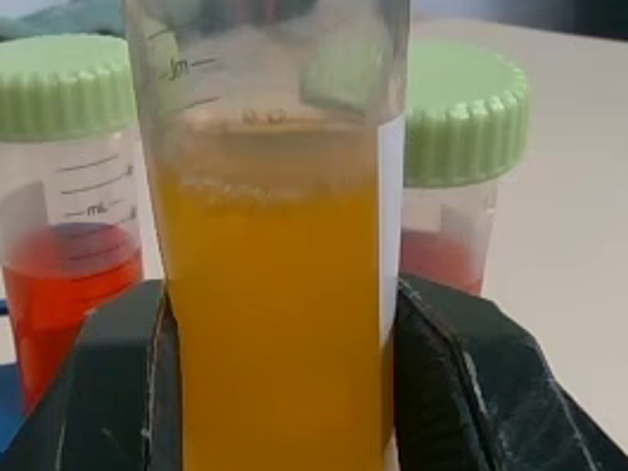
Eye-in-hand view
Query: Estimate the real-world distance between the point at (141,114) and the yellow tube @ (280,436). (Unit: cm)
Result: 3.4
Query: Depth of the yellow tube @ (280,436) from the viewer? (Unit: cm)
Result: 9.0
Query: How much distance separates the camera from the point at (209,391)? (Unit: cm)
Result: 9.1
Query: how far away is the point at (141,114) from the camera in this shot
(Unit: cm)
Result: 8.9
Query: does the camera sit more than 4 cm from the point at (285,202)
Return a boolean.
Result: true
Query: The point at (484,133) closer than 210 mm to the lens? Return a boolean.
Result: true
